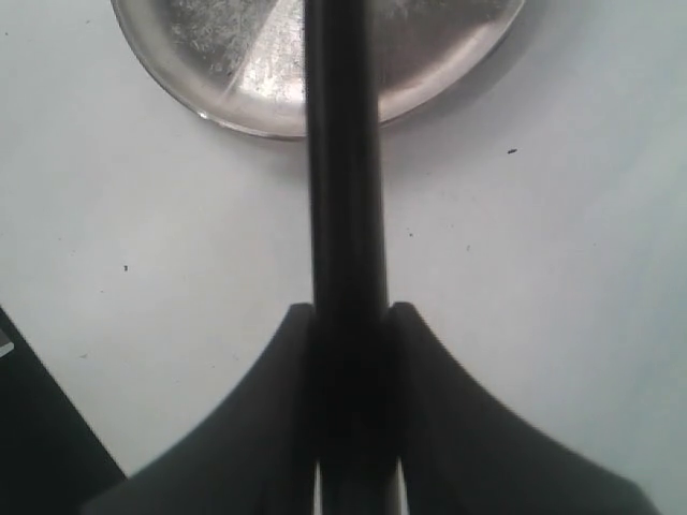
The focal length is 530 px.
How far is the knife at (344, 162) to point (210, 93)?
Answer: Approx. 21.8 cm
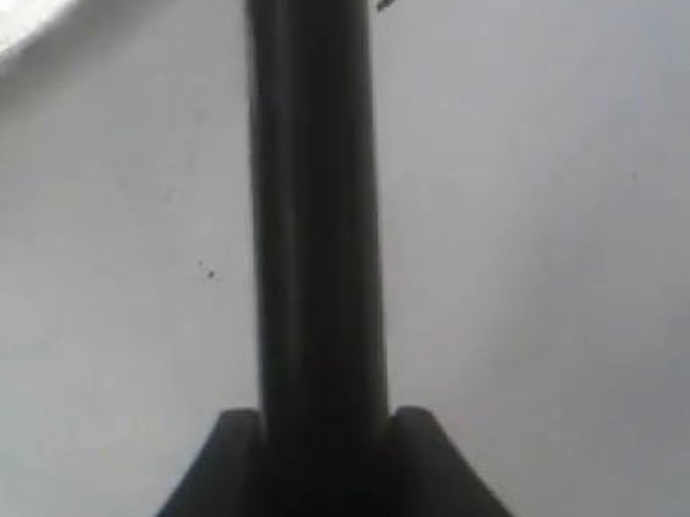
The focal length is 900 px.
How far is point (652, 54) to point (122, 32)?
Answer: Approx. 10.5 cm
